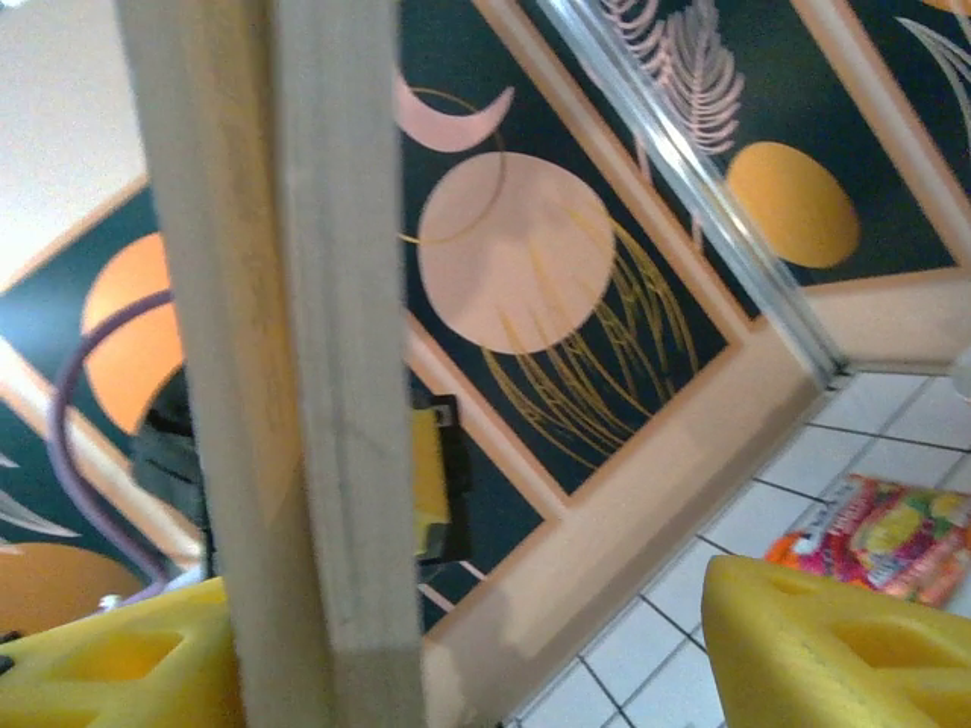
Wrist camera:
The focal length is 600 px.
**alignment move for the cream page block @ (290, 379)? A rough figure will do.**
left by 2 centimeters, up by 4 centimeters

